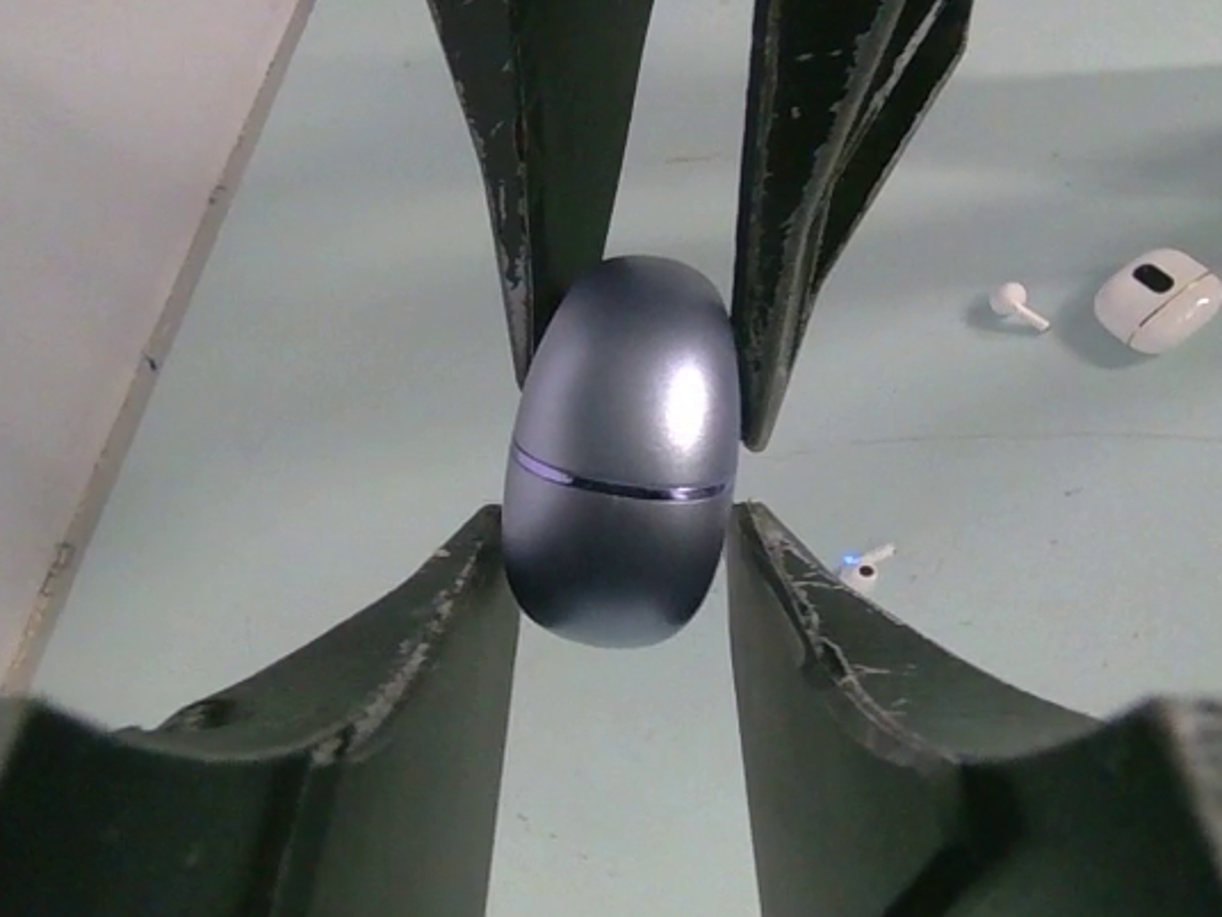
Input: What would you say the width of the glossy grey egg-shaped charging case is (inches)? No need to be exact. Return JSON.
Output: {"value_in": 1}
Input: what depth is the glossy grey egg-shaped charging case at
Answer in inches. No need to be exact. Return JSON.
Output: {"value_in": 5}
